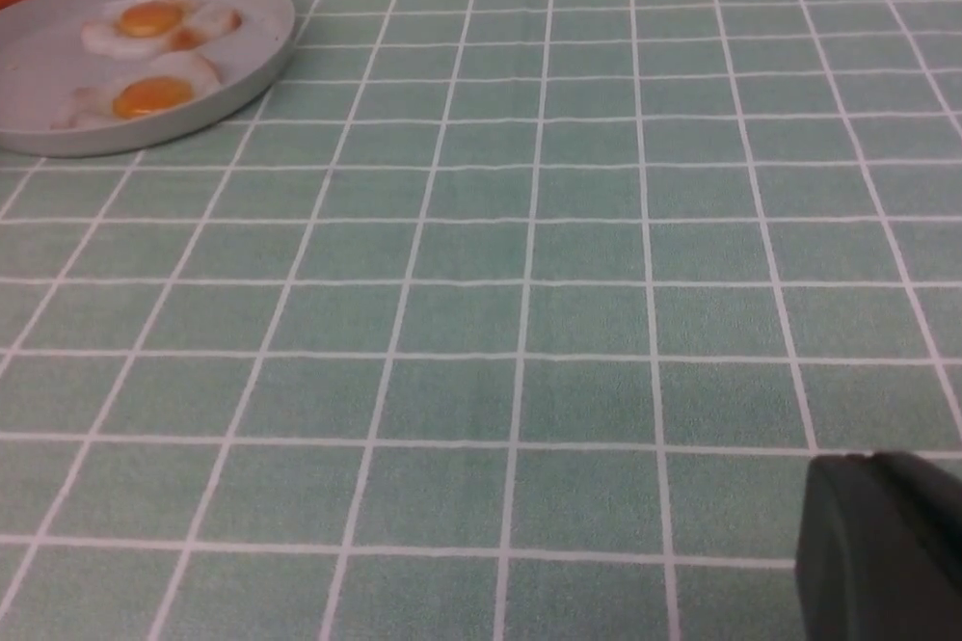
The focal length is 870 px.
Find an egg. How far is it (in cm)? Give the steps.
Pixel: (178, 78)
Opposite edges: (50, 122), (213, 65)
Size in pixels = √((213 - 50)² + (122 - 65)²) = 173 px
Real size ≈ 8.5 cm
Depth = focal length × real size / size in pixels = 870 × 8.5 / 173 = 42.7 cm
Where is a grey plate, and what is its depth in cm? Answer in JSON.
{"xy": [16, 64], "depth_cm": 49.0}
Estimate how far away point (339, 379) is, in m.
0.314
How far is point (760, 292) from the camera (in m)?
0.335
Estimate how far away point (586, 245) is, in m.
0.361
